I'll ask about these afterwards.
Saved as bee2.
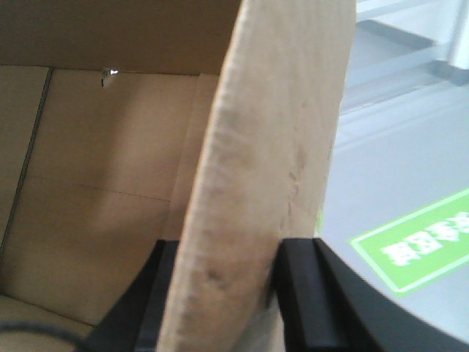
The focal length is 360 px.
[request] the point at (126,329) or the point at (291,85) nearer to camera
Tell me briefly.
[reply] Going with the point at (126,329).
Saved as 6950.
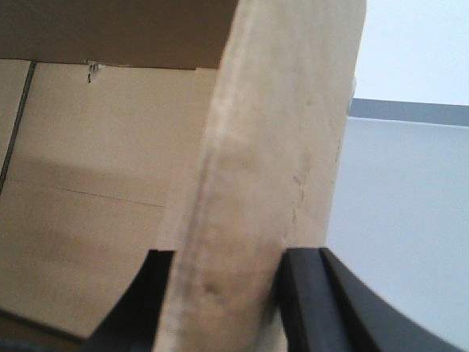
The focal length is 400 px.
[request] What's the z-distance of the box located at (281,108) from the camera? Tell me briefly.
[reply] Maybe 9.6 centimetres.
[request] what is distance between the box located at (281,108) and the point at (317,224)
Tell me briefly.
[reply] 9.1 centimetres
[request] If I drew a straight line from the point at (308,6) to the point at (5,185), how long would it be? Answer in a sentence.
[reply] I'd say 42.2 centimetres.
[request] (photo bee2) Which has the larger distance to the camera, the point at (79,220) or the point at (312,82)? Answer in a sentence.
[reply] The farther one is the point at (79,220).
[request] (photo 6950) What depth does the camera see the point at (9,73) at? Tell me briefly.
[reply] Roughly 45.3 centimetres.
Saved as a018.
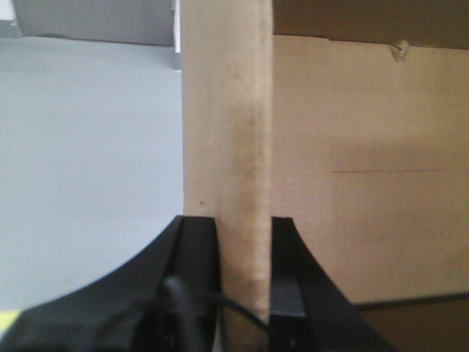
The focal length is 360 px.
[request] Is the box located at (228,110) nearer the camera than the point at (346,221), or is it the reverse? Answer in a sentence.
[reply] The closer one is the box located at (228,110).
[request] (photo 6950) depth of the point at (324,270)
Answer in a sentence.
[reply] I'd say 9.7 centimetres.
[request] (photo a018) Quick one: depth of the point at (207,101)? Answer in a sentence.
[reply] It's about 11.9 centimetres away.
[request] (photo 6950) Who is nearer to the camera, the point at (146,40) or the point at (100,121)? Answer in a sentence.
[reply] It looks like the point at (146,40) is nearer.
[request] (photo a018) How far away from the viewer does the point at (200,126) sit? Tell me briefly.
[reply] Maybe 13.6 centimetres.
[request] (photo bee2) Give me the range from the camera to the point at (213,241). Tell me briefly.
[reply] About 7.2 centimetres.
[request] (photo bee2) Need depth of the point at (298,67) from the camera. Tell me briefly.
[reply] 11.2 centimetres.
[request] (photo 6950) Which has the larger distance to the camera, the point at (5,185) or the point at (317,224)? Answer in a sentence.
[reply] I think the point at (5,185).
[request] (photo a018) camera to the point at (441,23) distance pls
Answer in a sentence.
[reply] The depth is 33.3 centimetres.
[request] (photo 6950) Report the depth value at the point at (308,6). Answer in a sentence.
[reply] It's 10.7 centimetres away.
